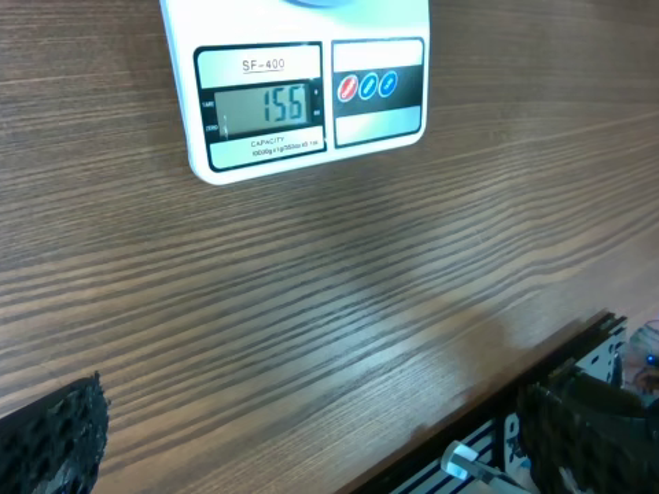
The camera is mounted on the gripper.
Only counting the approach direction, the scale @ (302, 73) is forward of the fingertip plane by 165mm.
From the fingertips, the distance to the display comes to 157mm.
The left/right displacement of the scale relative to the tool tip is 10mm to the left.
